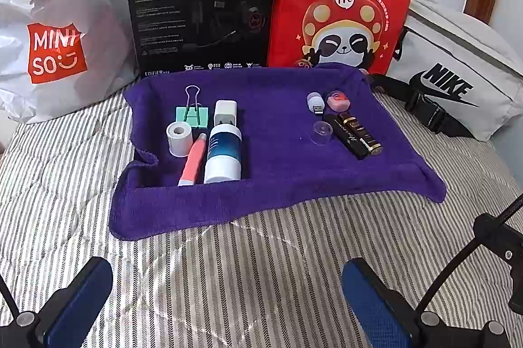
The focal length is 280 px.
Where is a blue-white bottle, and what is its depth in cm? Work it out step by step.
Pixel: (224, 153)
Edges: (207, 153), (240, 153)
Apparent span = 240 − 207 = 33 px
Physical span ≈ 3.3 cm
Depth = focal length × physical span ÷ apparent span = 280 × 3.3 ÷ 33 = 28.0 cm
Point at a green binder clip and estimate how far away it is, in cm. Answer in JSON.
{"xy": [192, 114], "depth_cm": 34.0}
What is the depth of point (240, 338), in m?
0.202
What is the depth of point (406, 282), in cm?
22.4
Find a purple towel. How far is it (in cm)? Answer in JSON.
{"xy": [277, 179], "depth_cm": 25.7}
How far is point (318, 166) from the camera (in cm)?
31.2
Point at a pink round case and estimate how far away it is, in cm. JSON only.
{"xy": [338, 101], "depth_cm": 36.5}
